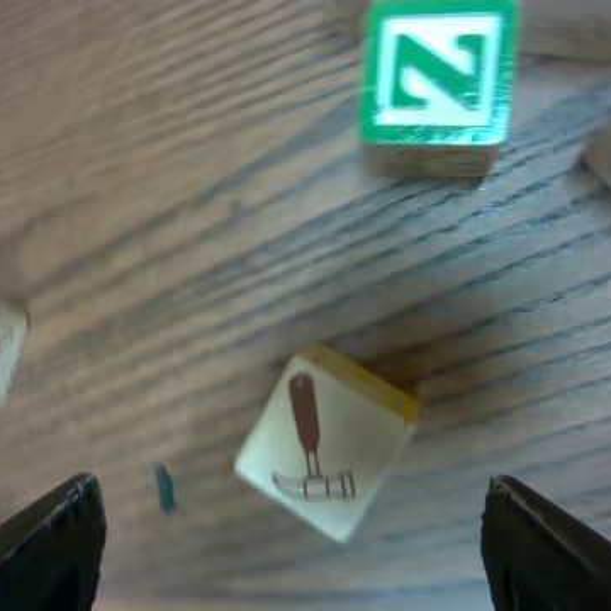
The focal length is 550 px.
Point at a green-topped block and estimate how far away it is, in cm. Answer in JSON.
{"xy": [440, 41], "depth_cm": 11.0}
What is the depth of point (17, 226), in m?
0.172
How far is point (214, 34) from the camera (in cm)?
15.6
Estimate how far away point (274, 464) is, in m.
0.120
